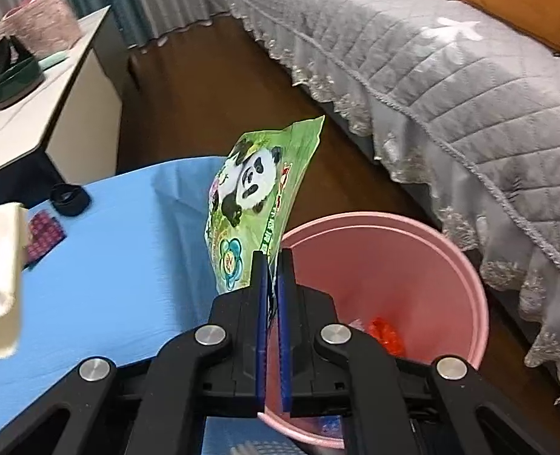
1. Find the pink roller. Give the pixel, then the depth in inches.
Not found.
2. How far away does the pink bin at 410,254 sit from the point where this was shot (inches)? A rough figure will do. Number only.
16
